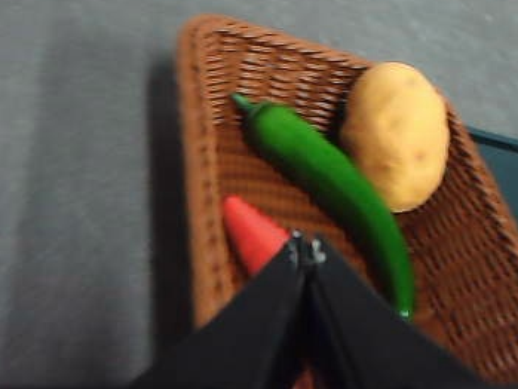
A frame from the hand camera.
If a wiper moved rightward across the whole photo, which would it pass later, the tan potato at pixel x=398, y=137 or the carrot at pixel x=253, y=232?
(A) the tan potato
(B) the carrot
A
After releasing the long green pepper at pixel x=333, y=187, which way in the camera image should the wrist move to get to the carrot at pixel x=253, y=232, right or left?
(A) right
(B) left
B
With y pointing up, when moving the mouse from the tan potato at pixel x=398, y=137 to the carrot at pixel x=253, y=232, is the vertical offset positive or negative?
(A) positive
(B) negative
B
